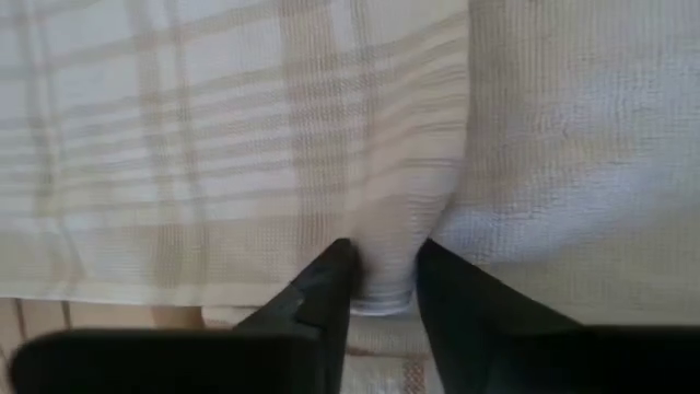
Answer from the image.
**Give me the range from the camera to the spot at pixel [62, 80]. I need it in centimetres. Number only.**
14.1

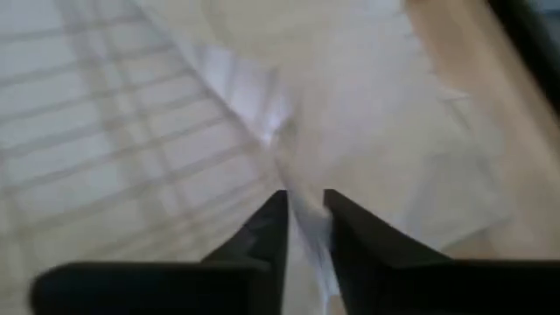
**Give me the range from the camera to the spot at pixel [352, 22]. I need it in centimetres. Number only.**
22.4

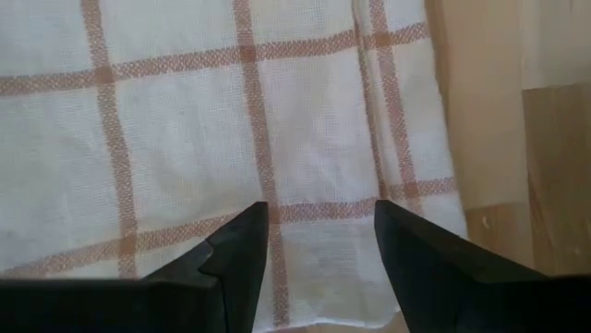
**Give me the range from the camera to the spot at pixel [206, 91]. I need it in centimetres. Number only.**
11.9

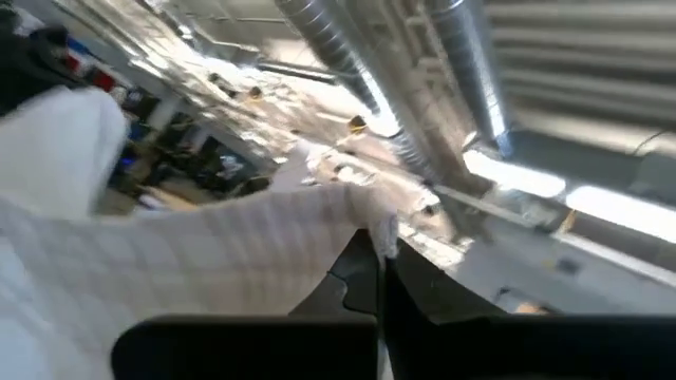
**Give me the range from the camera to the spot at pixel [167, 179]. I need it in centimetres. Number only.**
488.2

